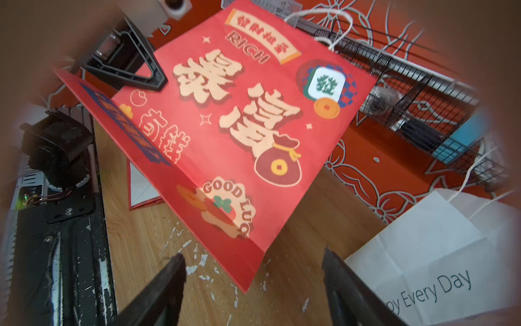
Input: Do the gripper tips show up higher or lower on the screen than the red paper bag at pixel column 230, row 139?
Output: Lower
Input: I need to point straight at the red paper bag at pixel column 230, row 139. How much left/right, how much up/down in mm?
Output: 25 millimeters to the left / 25 millimeters up
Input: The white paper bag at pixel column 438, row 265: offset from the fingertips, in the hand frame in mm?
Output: 284 millimeters to the right / 176 millimeters down / 124 millimeters forward
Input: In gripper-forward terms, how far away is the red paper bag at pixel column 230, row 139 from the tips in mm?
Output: Roughly 102 millimeters
